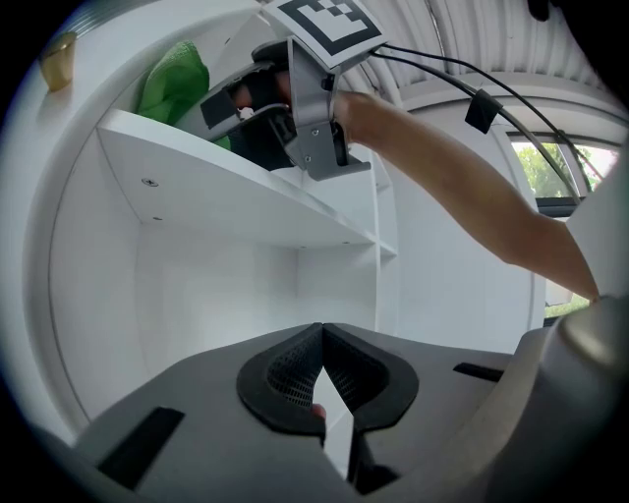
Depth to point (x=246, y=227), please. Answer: 21.6cm.
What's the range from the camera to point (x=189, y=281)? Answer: 22.4cm.
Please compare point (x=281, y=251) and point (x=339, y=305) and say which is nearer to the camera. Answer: Point (x=339, y=305).
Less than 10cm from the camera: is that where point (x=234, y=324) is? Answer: No.
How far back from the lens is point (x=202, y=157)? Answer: 6.8cm.
